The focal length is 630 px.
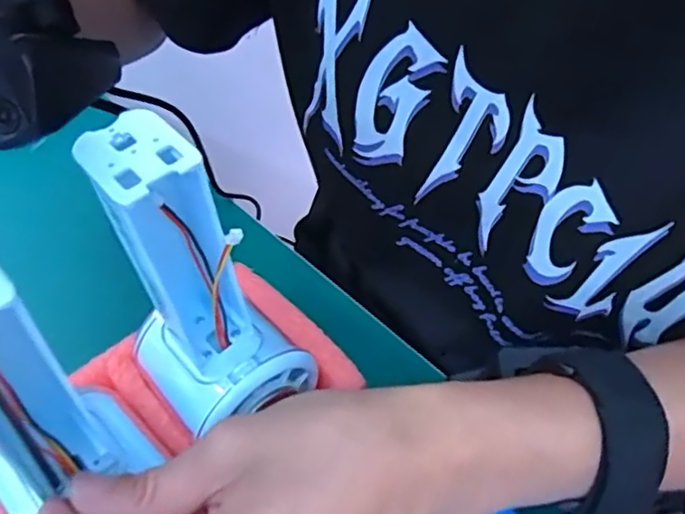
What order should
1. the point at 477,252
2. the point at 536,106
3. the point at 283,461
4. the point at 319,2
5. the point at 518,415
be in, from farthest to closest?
the point at 477,252 → the point at 319,2 → the point at 536,106 → the point at 518,415 → the point at 283,461

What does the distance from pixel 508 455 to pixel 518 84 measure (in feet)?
0.429

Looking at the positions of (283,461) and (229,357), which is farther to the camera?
(229,357)

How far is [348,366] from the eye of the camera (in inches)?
10.34

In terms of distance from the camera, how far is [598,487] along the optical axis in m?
0.204

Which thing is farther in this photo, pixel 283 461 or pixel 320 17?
pixel 320 17

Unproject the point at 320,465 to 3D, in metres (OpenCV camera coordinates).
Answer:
(-0.006, 0.057, 0.174)

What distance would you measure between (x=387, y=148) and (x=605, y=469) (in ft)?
0.522

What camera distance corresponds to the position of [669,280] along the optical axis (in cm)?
24.3

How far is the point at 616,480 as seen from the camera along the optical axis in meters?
0.200

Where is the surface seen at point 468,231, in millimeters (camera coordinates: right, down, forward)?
(58, -12, 291)

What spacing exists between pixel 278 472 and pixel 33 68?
13.4 cm

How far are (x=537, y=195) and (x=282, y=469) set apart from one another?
15.1 centimetres

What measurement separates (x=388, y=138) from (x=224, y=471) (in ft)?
0.540

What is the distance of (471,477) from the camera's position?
196mm

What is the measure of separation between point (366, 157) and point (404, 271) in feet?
0.222

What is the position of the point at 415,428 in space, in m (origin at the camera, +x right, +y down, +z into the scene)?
(0.022, 0.052, 0.193)

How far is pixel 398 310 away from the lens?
354mm

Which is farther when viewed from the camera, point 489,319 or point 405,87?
point 489,319

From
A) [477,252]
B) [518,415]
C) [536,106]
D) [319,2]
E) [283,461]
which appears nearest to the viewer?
[283,461]

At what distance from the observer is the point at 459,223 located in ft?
0.959

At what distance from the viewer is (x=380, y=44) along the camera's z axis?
26.0cm

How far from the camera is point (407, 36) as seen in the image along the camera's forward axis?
25.1 centimetres
